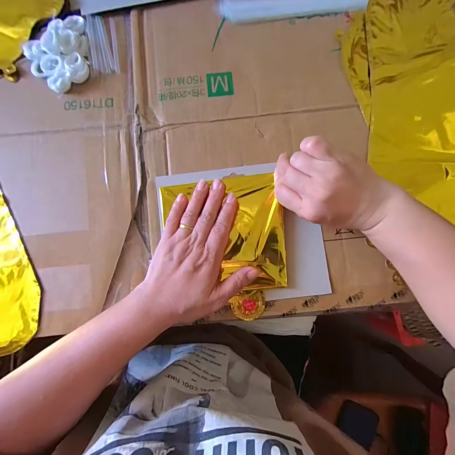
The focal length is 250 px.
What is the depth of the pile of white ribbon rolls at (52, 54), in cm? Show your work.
Endpoints: (58, 18), (58, 93)
True size ≈ 9.6 cm
Apparent size = 93 - 18 = 75 px
Distance = focal length · true size / apparent size = 250 · 9.6 / 75 = 32.0 cm
